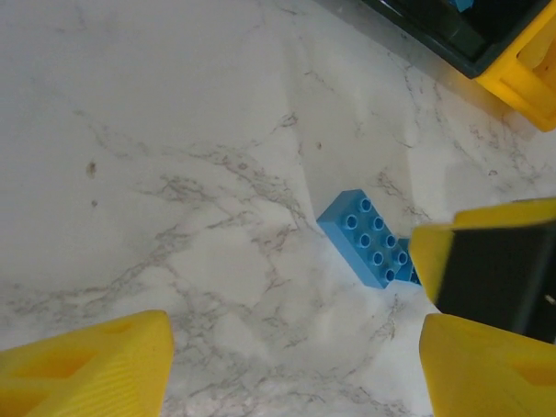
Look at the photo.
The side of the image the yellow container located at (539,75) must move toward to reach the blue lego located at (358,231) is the left.
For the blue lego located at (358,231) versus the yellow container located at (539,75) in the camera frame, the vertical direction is down.
